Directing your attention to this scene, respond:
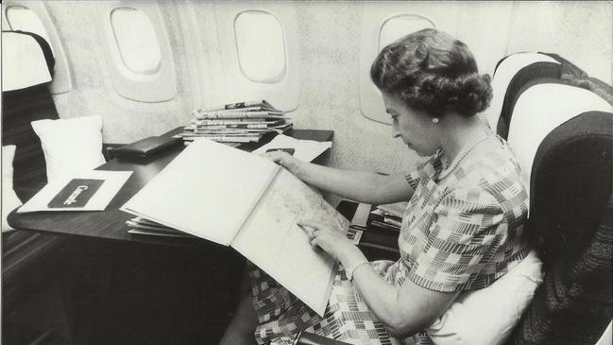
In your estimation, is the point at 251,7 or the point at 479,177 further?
the point at 251,7

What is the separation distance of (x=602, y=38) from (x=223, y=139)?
142 cm

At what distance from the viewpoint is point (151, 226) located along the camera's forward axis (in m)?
1.04

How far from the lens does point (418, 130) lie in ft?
3.04

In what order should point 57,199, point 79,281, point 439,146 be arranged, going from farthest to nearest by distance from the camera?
point 79,281 > point 57,199 > point 439,146

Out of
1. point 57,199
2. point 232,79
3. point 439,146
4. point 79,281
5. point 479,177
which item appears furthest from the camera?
point 232,79

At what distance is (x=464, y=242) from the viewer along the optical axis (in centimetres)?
77

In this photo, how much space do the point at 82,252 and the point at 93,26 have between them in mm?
1180

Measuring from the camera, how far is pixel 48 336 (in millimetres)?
1792

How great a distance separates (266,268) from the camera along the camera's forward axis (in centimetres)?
88

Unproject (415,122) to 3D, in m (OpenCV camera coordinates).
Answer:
(0.26, -0.12, 0.91)

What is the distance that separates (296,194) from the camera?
3.72 feet

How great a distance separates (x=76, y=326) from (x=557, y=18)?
2.28m

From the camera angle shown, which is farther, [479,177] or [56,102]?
[56,102]

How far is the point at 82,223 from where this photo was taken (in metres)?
1.13

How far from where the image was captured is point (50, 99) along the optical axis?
2.25 m

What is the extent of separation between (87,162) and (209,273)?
105 cm

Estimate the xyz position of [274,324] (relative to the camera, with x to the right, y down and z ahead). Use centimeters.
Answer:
(-9, 44, 112)

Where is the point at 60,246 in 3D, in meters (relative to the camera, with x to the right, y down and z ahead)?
(-1.33, 0.40, 2.10)

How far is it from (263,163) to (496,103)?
0.76m

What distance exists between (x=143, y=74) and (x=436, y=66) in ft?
5.76

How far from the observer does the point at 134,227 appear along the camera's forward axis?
1090mm
